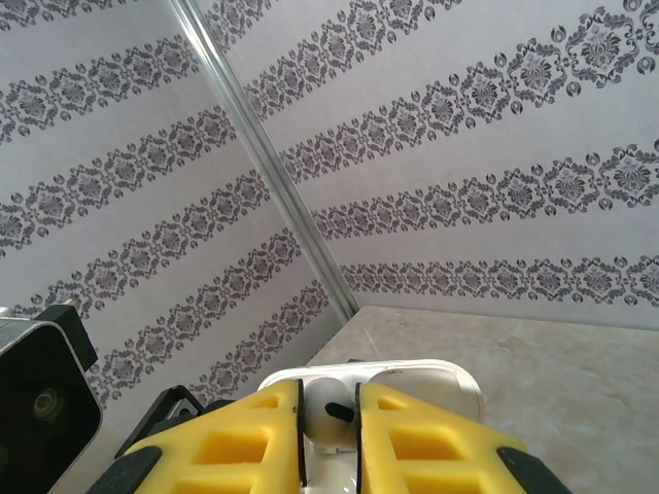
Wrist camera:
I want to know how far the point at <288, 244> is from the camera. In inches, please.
Close to 33.5 inches.
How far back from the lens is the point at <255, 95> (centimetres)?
That's 75.5 centimetres.
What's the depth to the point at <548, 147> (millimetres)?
I'd say 458 millimetres.
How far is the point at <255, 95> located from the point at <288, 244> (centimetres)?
Roughly 29.8 centimetres.
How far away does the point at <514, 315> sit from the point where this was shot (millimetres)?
Around 628 millimetres.
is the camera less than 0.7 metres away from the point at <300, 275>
No
